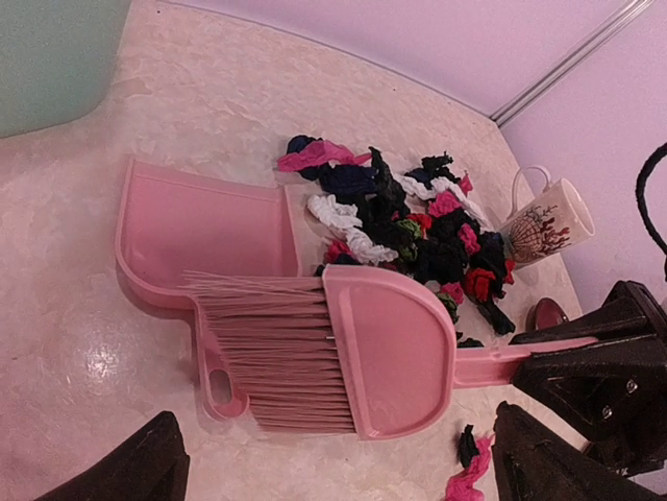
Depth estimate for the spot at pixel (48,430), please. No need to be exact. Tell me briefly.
Somewhere near 6 inches.

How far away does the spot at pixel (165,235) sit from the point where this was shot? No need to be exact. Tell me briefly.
Roughly 10 inches from the viewpoint.

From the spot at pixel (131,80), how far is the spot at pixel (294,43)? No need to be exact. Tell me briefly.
Looks like 11 inches.

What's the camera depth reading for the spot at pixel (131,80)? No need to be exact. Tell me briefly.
Depth: 12 inches.

